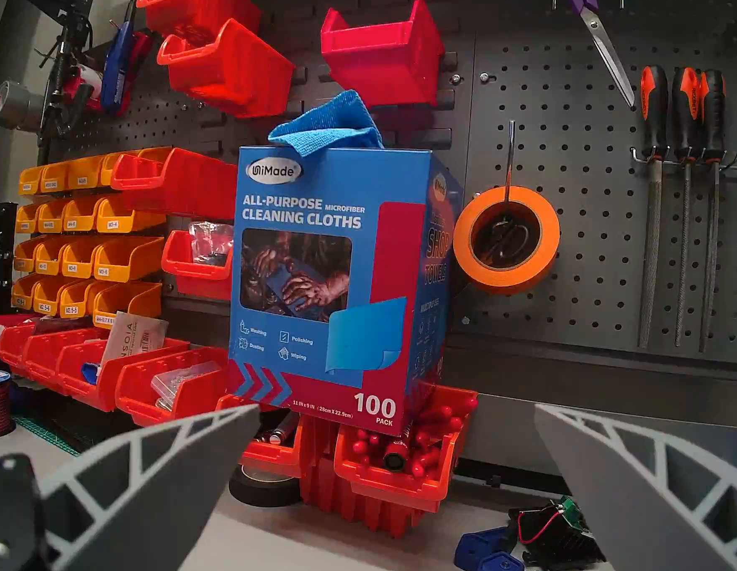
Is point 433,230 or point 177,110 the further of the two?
point 177,110

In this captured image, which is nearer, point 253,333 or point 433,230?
point 433,230

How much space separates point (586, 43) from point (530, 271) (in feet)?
0.96

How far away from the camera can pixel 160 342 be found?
0.64m

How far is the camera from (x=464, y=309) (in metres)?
0.50

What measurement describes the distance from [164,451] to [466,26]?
57.7 centimetres

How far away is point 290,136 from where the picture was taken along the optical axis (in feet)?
1.08

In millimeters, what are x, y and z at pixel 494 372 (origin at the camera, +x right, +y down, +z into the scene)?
(162, 111, 511)

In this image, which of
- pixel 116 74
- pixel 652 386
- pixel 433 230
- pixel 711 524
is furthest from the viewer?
pixel 116 74

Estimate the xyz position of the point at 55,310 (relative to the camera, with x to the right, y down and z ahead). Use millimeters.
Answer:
(-565, 41, 691)

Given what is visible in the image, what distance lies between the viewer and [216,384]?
487 mm

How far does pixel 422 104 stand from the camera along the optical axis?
1.689ft

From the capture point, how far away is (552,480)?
522 mm

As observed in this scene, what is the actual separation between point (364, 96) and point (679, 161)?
1.199 ft

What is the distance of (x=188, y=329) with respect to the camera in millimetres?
671

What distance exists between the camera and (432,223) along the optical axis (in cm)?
34.7

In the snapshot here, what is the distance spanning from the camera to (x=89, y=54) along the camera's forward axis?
0.79m

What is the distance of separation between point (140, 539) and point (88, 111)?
98.3 cm

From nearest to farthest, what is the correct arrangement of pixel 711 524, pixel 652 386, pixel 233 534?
pixel 711 524 < pixel 233 534 < pixel 652 386

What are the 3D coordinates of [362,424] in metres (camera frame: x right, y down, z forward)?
(-0.007, 0.120, 0.347)

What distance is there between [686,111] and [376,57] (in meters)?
0.33

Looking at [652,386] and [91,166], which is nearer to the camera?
[652,386]

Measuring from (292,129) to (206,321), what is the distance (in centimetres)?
39.9
